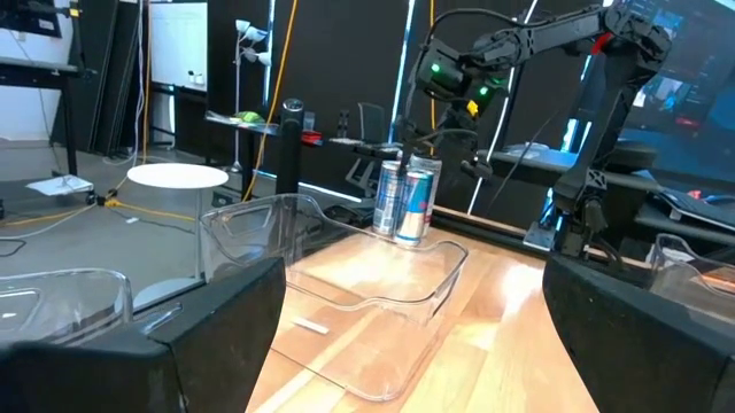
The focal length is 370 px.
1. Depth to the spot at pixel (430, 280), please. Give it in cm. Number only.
56
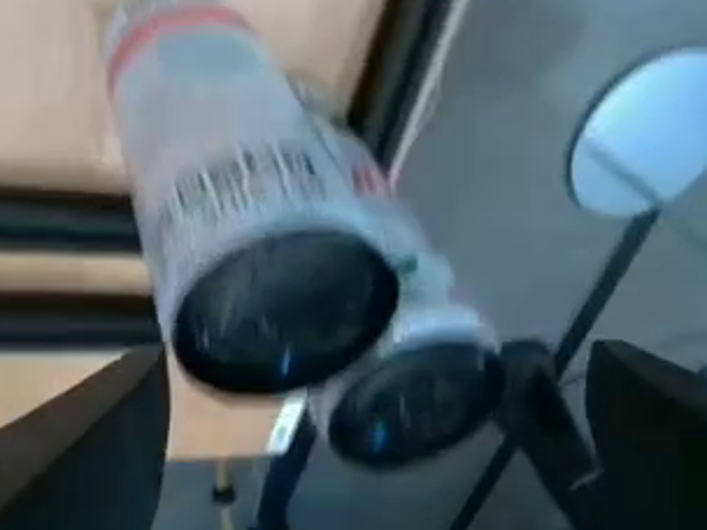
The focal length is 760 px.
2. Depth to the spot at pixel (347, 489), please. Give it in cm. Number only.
209
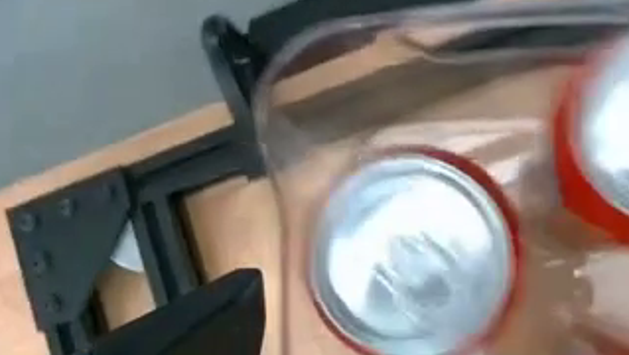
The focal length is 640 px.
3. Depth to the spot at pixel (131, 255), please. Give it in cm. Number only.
31
